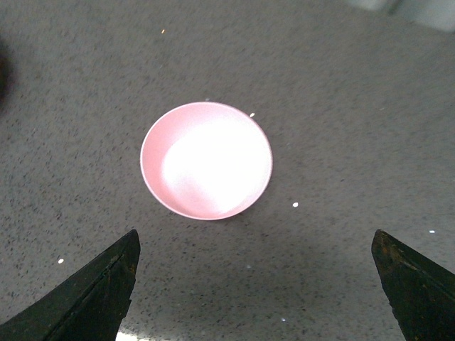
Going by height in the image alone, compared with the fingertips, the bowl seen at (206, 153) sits higher.
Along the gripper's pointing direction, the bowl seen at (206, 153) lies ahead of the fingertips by 20.4 centimetres.
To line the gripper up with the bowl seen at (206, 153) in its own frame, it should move 3.2 centimetres to the left and 6.6 centimetres down.
